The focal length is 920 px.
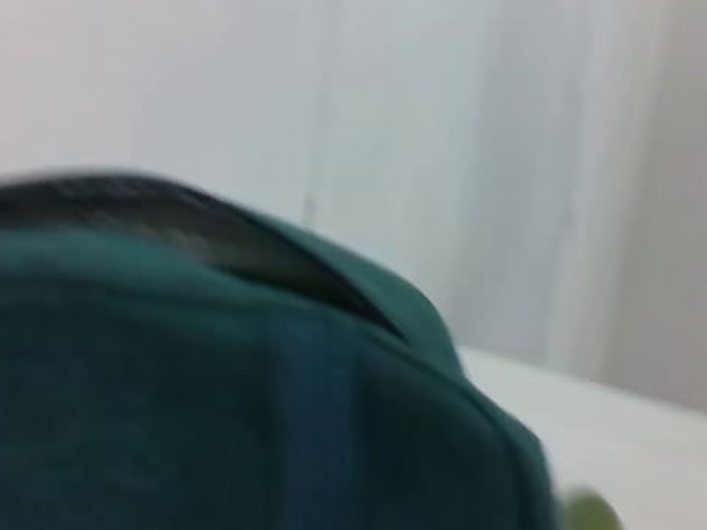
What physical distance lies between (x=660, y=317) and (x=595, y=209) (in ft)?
0.835

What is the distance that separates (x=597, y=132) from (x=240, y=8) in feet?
2.451

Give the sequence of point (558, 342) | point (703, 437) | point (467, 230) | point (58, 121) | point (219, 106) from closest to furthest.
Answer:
point (58, 121) → point (219, 106) → point (703, 437) → point (467, 230) → point (558, 342)

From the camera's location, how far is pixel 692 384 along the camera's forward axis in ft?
4.786

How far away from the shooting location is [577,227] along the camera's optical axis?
4.269 ft

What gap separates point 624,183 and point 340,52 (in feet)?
2.565

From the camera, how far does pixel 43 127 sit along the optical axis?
22.08 inches

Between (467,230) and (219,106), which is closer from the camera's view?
(219,106)

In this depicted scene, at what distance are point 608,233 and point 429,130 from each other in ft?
1.919

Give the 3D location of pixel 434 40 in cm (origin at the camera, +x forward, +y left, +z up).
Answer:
(89.5, -7.9, 21.9)

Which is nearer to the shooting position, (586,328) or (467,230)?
(467,230)

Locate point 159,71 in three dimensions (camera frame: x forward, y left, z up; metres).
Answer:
(0.624, 0.130, 0.130)

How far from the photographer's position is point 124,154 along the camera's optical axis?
615mm

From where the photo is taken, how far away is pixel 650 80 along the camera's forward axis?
1.424m

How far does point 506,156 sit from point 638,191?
0.493 m

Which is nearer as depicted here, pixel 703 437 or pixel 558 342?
pixel 703 437

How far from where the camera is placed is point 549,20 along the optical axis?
1095mm

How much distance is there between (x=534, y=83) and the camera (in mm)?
1096

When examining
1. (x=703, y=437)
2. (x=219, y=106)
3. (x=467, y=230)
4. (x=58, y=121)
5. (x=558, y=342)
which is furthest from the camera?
(x=558, y=342)

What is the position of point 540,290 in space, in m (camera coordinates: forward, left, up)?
(1.241, -0.253, -0.035)

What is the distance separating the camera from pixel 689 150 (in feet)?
4.806

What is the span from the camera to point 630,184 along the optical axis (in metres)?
1.446

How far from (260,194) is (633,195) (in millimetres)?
906
